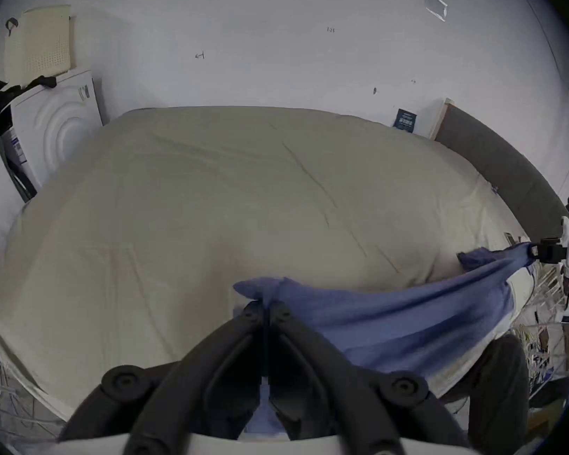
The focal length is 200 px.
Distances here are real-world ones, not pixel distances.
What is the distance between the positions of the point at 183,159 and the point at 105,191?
20.9 cm

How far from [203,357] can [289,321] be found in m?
0.043

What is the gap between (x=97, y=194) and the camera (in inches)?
12.19

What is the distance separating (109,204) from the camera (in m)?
0.298

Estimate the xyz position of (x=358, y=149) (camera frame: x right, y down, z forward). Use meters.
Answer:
(0.251, -0.260, 0.606)

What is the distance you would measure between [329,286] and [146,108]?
1222mm

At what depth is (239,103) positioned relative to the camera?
35.39 inches

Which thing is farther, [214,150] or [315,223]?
[214,150]

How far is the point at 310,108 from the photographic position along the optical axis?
0.972 meters

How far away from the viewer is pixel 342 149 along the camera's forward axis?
57.6cm

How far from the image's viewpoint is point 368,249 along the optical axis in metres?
0.320

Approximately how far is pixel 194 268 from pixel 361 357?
0.250m

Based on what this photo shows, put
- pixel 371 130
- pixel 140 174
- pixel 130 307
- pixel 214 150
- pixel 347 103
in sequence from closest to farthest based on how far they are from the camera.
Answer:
pixel 130 307 → pixel 140 174 → pixel 214 150 → pixel 371 130 → pixel 347 103

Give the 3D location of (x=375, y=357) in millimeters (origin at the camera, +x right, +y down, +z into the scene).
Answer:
(118, 165, 204)

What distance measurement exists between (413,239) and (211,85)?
1.076m

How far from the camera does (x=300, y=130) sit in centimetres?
64.5

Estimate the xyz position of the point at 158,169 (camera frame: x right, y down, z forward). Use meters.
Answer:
(-0.292, -0.134, 0.386)

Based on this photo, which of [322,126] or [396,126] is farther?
[396,126]

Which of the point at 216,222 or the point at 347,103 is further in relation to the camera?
the point at 347,103

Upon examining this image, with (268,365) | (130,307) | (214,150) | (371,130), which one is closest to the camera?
(268,365)

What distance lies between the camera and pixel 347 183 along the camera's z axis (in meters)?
0.442

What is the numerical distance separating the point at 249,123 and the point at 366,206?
1.625ft

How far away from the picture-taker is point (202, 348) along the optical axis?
65mm
